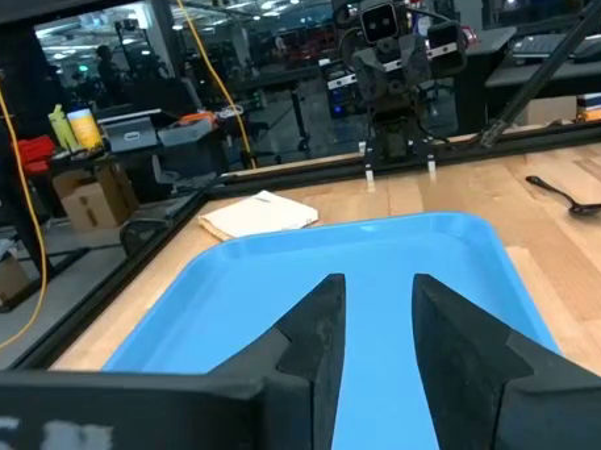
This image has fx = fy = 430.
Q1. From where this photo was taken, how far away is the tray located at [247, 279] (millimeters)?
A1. 498 mm, roughly.

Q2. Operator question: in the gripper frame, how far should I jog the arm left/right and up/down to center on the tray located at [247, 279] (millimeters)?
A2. You'd move 117 mm left and 182 mm down.

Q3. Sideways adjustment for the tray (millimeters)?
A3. My estimate is 117 mm left.

